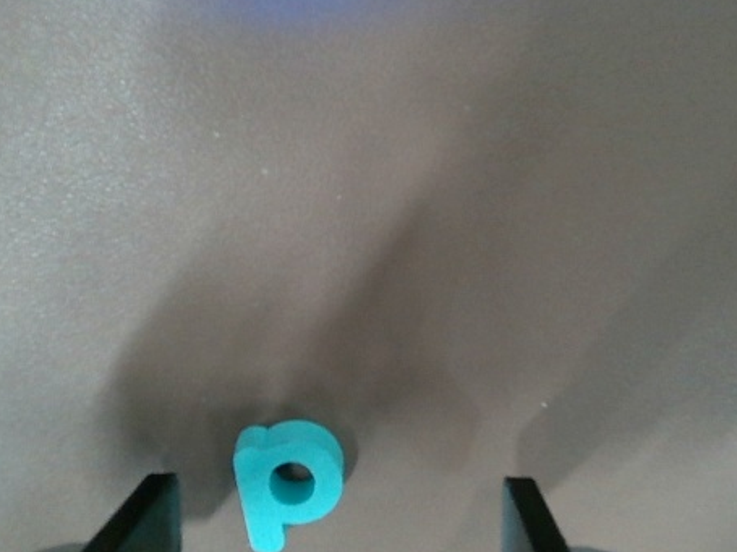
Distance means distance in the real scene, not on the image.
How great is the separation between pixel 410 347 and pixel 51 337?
8.0 cm

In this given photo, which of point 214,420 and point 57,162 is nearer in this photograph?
point 57,162

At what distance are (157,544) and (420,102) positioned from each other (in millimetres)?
111

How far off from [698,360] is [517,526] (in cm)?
6.2

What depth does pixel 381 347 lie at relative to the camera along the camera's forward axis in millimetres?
145

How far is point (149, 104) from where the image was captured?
124 mm

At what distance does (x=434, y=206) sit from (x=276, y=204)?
34 mm

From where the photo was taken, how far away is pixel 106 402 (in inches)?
5.77

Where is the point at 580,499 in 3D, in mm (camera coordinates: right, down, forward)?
(56, 59, 163)

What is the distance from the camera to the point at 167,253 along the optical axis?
13.5 centimetres

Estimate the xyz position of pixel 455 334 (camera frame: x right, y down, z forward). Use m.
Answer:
(0.020, 0.013, 0.145)

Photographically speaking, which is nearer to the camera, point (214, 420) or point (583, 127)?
point (583, 127)

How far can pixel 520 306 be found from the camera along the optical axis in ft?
0.470

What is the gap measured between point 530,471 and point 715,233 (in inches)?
2.88

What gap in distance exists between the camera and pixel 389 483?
15.8cm

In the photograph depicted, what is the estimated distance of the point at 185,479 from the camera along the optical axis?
0.509 ft

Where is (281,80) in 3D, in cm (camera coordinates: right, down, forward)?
(-1.7, -3.9, 12.4)

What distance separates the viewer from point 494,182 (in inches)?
5.24

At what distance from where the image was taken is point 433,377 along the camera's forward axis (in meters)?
0.149

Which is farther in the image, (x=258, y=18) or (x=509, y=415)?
(x=509, y=415)

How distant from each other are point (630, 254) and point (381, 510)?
89 millimetres
